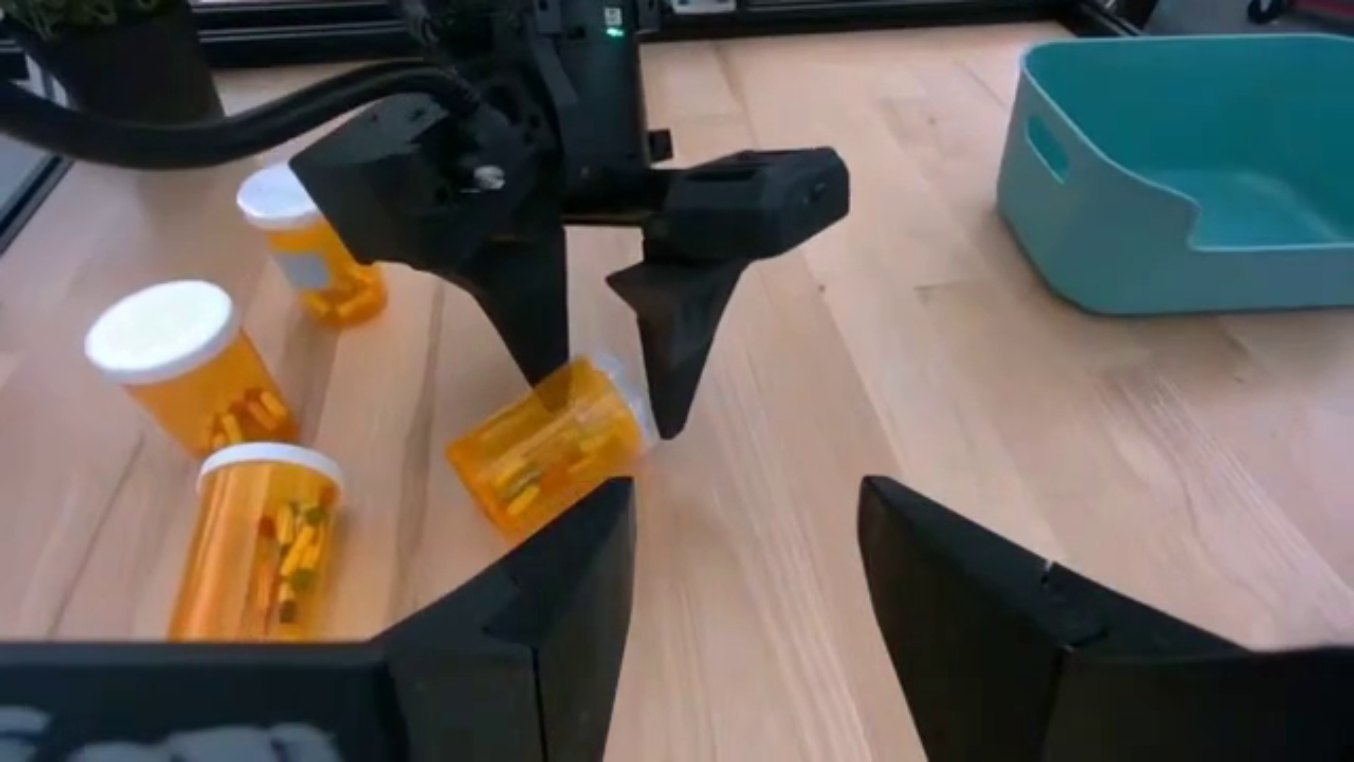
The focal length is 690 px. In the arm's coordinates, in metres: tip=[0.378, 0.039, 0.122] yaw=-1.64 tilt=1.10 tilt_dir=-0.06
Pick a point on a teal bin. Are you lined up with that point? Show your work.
Teal bin: pixel (1168, 221)
Going straight down, the gripper lands at: (724, 741)
Gap right in the image: about 0.186 m
Gap up in the image: about 0.176 m
Image right, in the arm's axes = (cos(yaw), sin(yaw)) = (cos(-1.64), sin(-1.64)) = (-0.069, -0.998)
Image up, in the arm's axes = (-sin(yaw), cos(yaw)) = (0.998, -0.069)
Move = gap right * image right + gap up * image up = 0.186 * (-0.069, -0.998) + 0.176 * (0.998, -0.069) = (0.163, -0.198) m
Target = tip + move = (0.378, 0.039) + (0.163, -0.198) = (0.541, -0.159) m
Distance to move = sqrt(0.163^2 + (-0.198)^2) = 0.256 m
Lined up (within 0.02 m)? 0.256 >= 0.02, so no
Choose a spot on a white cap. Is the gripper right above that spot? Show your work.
White cap: pixel (166, 329)
Going straight down, the gripper lands at: (724, 741)
Gap right in the image: about -0.187 m
Gap up in the image: about 0.108 m
Image right, in the arm's axes = (cos(yaw), sin(yaw)) = (cos(-1.64), sin(-1.64)) = (-0.069, -0.998)
Image up, in the arm's axes = (-sin(yaw), cos(yaw)) = (0.998, -0.069)
Move = gap right * image right + gap up * image up = -0.187 * (-0.069, -0.998) + 0.108 * (0.998, -0.069) = (0.121, 0.179) m
Target = tip + move = (0.378, 0.039) + (0.121, 0.179) = (0.499, 0.218) m
Distance to move = sqrt(0.121^2 + 0.179^2) = 0.216 m
Lined up (within 0.02 m)? 0.216 >= 0.02, so no
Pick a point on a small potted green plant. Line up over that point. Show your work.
Small potted green plant: pixel (115, 45)
Going straight down, the gripper lands at: (724, 741)
Gap right in the image: about -0.311 m
Gap up in the image: about 0.312 m
Image right, in the arm's axes = (cos(yaw), sin(yaw)) = (cos(-1.64), sin(-1.64)) = (-0.069, -0.998)
Image up, in the arm's axes = (-sin(yaw), cos(yaw)) = (0.998, -0.069)
Move = gap right * image right + gap up * image up = -0.311 * (-0.069, -0.998) + 0.312 * (0.998, -0.069) = (0.333, 0.289) m
Target = tip + move = (0.378, 0.039) + (0.333, 0.289) = (0.711, 0.328) m
Distance to move = sqrt(0.333^2 + 0.289^2) = 0.441 m
Lined up already (within 0.02 m)? 0.441 >= 0.02, so no
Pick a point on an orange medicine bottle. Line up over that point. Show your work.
Orange medicine bottle: pixel (269, 485)
Going straight down, the gripper lands at: (724, 741)
Gap right in the image: about -0.150 m
Gap up in the image: about 0.068 m
Image right, in the arm's axes = (cos(yaw), sin(yaw)) = (cos(-1.64), sin(-1.64)) = (-0.069, -0.998)
Image up, in the arm's axes = (-sin(yaw), cos(yaw)) = (0.998, -0.069)
Move = gap right * image right + gap up * image up = -0.150 * (-0.069, -0.998) + 0.068 * (0.998, -0.069) = (0.078, 0.145) m
Target = tip + move = (0.378, 0.039) + (0.078, 0.145) = (0.456, 0.184) m
Distance to move = sqrt(0.078^2 + 0.145^2) = 0.165 m
Lined up already (within 0.02 m)? 0.165 >= 0.02, so no
